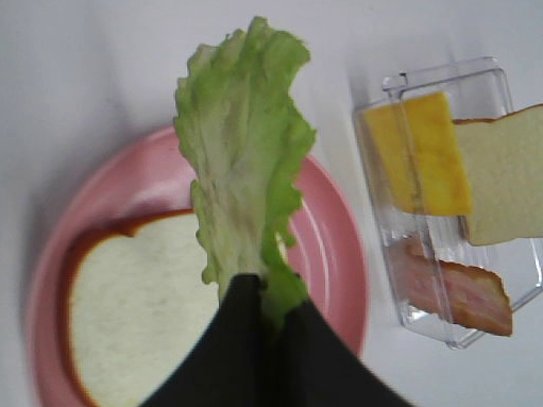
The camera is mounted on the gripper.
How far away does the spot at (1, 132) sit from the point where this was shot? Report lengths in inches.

10.2 inches

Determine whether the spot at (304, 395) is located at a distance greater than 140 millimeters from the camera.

nope

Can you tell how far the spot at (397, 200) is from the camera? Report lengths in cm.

38.8 centimeters

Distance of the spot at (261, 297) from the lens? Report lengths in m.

0.106 meters

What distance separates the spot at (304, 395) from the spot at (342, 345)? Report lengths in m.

0.016 meters

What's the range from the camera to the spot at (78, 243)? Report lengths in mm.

265 millimeters

